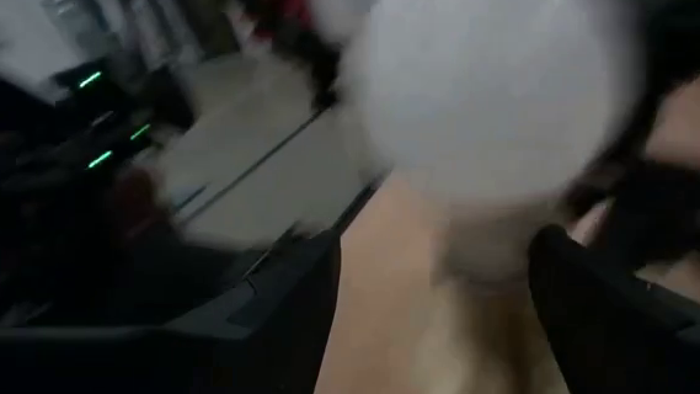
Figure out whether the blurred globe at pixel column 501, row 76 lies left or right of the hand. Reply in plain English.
To reach the blurred globe at pixel column 501, row 76, the hand has to go right.
